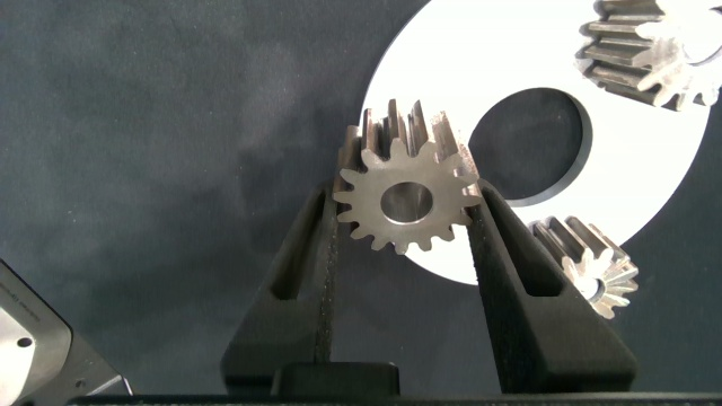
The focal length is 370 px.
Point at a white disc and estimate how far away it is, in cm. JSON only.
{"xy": [477, 51], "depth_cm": 13.0}
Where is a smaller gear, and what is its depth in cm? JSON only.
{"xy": [600, 270], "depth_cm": 14.0}
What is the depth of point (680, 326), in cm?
20.2
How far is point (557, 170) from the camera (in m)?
0.156
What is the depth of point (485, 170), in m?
0.157
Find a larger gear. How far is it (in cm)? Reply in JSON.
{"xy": [420, 167], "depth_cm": 9.7}
